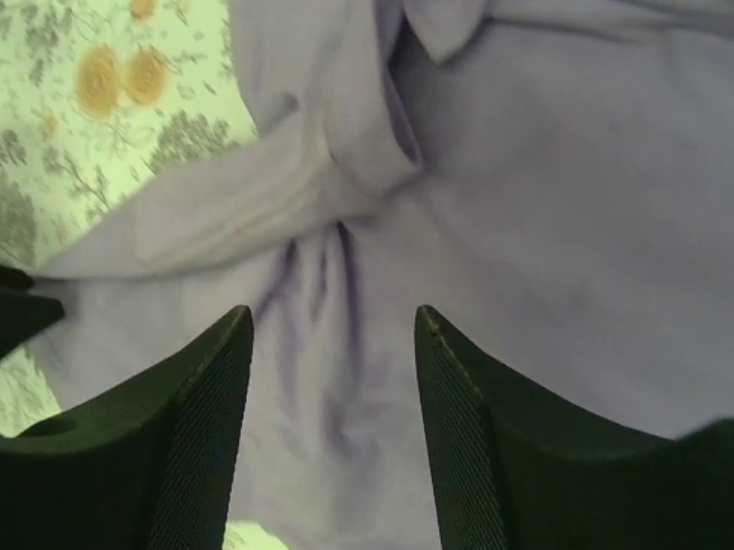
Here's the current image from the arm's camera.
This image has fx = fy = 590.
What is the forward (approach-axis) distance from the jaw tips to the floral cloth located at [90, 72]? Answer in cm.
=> Around 20.5 centimeters forward.
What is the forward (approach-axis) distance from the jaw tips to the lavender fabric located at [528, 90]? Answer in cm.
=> Around 9.0 centimeters forward.
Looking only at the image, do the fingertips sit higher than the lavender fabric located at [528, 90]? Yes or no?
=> No.
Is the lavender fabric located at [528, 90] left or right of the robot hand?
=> Looks like right.
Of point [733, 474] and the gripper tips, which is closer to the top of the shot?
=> The gripper tips are nearer the top of the shot than point [733, 474].
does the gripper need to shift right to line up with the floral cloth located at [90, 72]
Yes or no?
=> No
